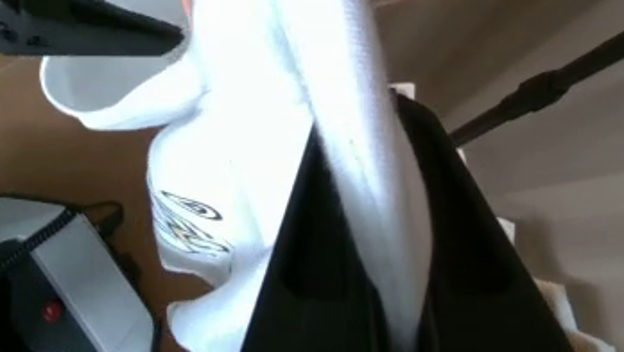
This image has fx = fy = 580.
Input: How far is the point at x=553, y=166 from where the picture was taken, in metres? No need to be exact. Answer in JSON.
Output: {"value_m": 1.05}
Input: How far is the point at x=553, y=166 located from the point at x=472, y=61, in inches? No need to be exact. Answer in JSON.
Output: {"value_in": 10}
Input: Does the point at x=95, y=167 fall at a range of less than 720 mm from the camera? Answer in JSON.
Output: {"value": false}
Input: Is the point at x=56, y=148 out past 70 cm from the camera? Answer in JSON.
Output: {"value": true}
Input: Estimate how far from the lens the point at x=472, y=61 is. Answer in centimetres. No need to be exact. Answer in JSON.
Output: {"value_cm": 105}
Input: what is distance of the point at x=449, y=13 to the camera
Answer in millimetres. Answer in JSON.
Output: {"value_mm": 997}
